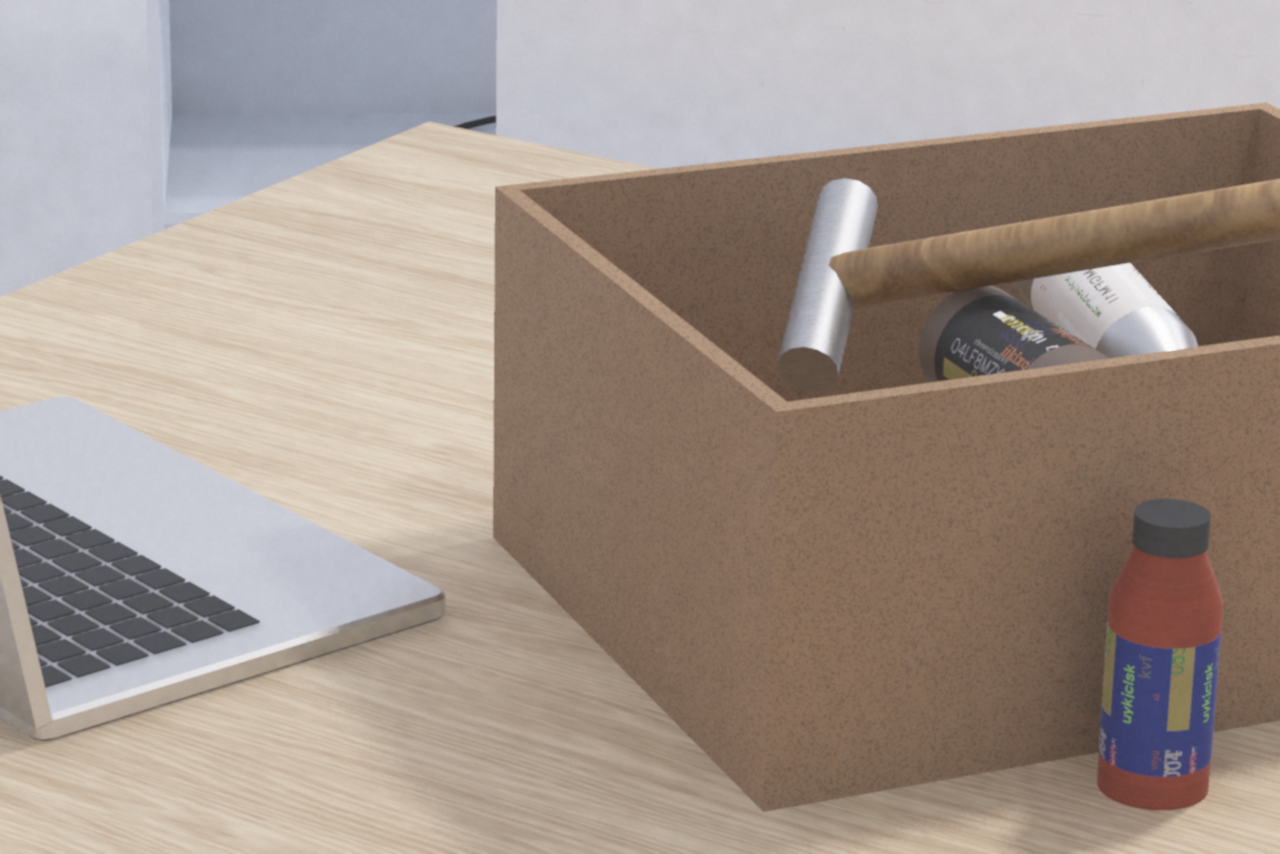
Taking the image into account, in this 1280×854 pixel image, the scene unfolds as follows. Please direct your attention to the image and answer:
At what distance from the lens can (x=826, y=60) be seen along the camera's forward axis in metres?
2.371

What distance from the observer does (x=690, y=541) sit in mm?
1589

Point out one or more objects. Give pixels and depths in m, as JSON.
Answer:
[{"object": "hammer", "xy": [989, 257], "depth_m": 1.688}]

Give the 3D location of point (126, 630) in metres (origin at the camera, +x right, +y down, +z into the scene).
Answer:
(-0.220, 0.087, 1.674)

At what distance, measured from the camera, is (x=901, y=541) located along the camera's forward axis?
153.6cm

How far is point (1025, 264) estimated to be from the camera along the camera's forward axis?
5.524ft

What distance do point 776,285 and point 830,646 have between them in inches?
12.38

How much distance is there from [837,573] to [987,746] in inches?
4.42

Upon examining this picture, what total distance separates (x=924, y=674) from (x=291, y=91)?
181.3cm

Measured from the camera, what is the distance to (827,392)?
1.846 meters

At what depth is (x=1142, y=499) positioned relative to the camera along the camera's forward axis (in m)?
1.575

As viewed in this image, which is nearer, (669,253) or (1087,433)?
(1087,433)

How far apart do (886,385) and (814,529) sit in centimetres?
34.8

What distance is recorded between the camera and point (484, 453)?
1909 mm

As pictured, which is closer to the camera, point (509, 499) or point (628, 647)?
point (628, 647)

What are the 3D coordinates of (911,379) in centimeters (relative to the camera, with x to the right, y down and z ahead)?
(12.9, -2.3, 186.2)

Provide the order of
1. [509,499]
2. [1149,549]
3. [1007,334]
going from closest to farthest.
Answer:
[1149,549]
[1007,334]
[509,499]

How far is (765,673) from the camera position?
1535 millimetres
